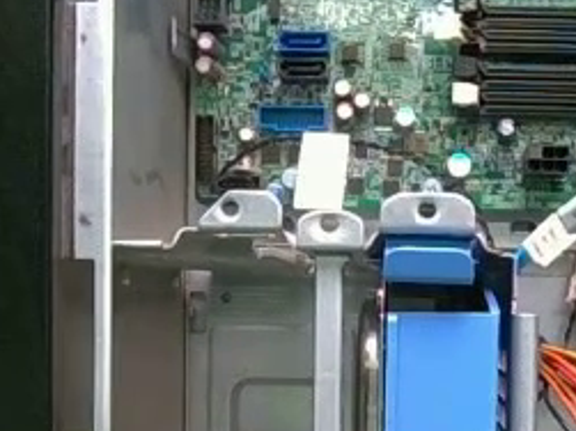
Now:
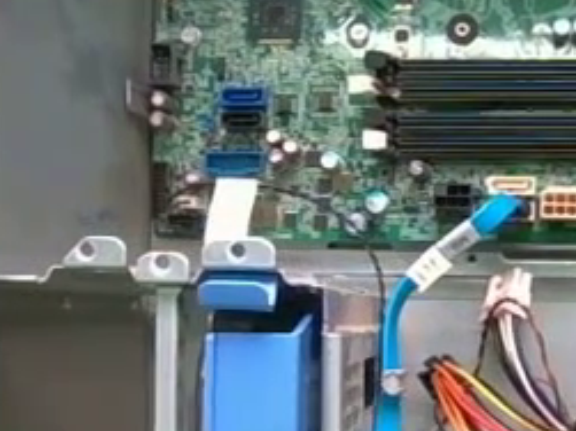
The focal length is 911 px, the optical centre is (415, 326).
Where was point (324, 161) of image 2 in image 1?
[399, 118]
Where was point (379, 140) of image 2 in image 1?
[471, 95]
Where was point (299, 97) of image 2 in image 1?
[367, 44]
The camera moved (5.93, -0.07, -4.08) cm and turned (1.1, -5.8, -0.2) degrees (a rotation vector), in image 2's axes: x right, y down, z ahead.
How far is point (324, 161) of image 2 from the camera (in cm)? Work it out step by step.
Match in image 1: (399, 118)
Lens distortion: small
With the camera's turn undone = (399, 118) rotated by (-1.1, 5.8, 0.2) degrees = (492, 136)
Parallax in x = 492 - 324 = 168 px
Pixels from centre = 492 - 415 = 77 px
Depth = (focal length * move right - pixels from centre * move ahead) / parallax = (911 * 5.93 - 77 * (-4.08)) / 168 = (5402.23 - (-314.16)) / 168 = 5716.39 / 168 = 34.0 cm
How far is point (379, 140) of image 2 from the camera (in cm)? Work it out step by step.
Match in image 1: (471, 95)
Lens distortion: small
With the camera's turn undone = (471, 95) rotated by (-1.1, 5.8, 0.2) degrees = (565, 111)
Parallax in x = 565 - 379 = 186 px
Pixels from centre = 565 - 415 = 150 px
Depth = (focal length * move right - pixels from centre * move ahead) / parallax = (911 * 5.93 - 150 * (-4.08)) / 186 = (5402.23 - (-612)) / 186 = 6014.23 / 186 = 32.3 cm
